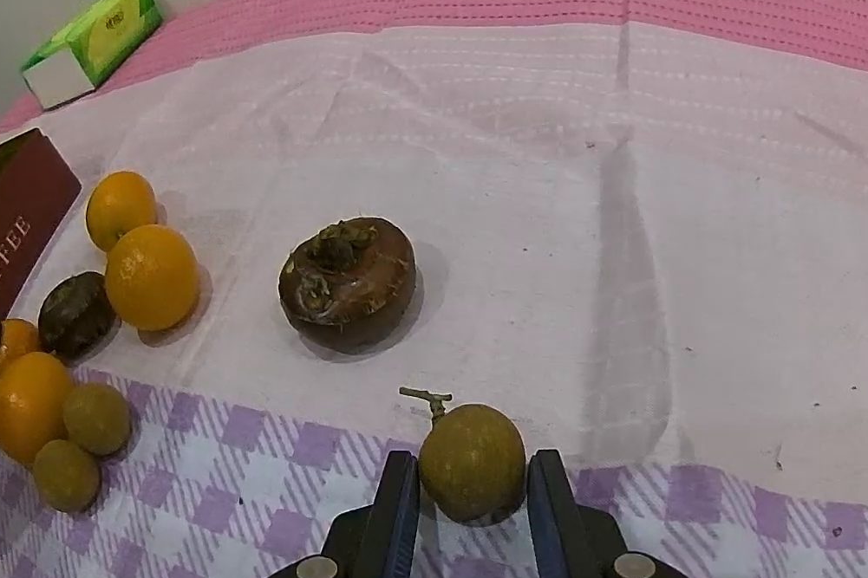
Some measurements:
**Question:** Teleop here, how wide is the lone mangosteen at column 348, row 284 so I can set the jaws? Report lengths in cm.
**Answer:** roughly 4 centimeters

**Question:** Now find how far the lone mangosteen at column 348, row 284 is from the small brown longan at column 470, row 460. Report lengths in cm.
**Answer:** roughly 6 centimeters

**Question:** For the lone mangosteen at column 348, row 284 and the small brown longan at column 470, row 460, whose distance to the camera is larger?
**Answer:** the lone mangosteen

